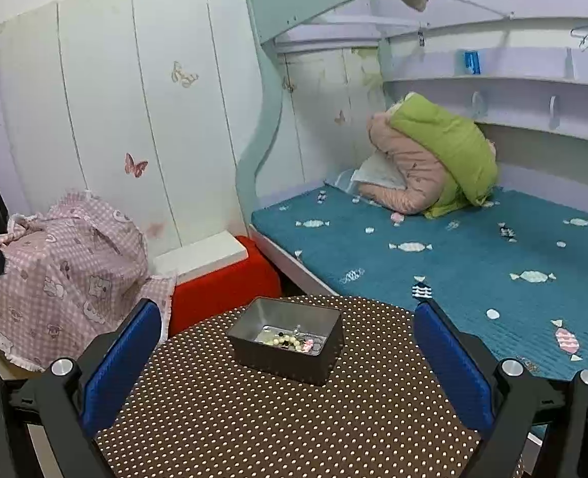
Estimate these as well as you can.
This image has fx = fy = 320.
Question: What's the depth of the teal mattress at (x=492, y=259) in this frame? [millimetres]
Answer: 987 mm

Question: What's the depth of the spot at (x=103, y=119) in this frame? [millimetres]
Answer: 1241 mm

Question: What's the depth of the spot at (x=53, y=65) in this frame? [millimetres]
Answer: 1007 mm

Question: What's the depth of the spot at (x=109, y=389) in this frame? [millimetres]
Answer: 73 mm

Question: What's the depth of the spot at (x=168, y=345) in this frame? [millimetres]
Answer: 515 mm

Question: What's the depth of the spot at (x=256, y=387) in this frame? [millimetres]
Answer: 417 mm

